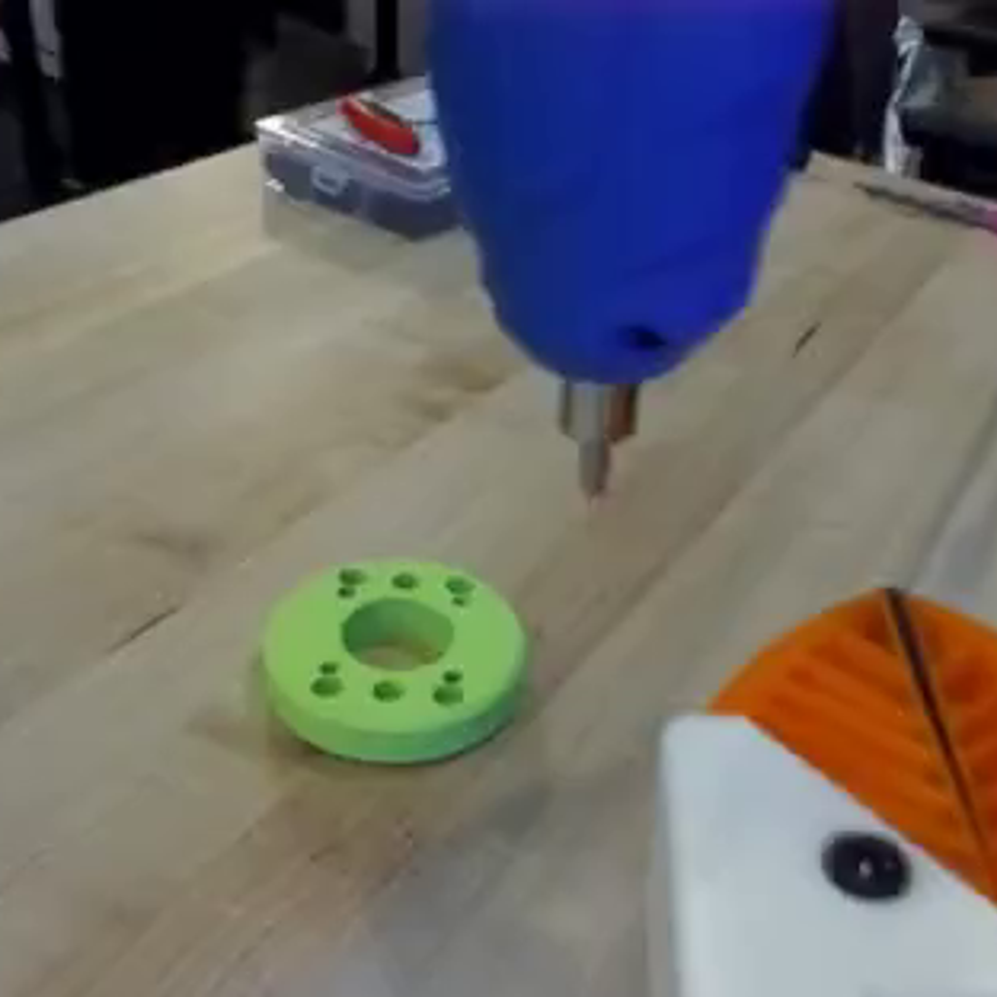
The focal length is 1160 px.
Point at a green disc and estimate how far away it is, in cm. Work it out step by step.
Location: (394, 640)
Endpoints: (263, 661), (525, 661)
Size in pixels = 525 - 263 = 262 px
Actual size ≈ 8.6 cm
Depth = focal length · actual size / size in pixels = 1160 · 8.6 / 262 = 38.1 cm
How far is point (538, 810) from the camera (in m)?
0.371
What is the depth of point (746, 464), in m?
0.556
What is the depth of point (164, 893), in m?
0.329
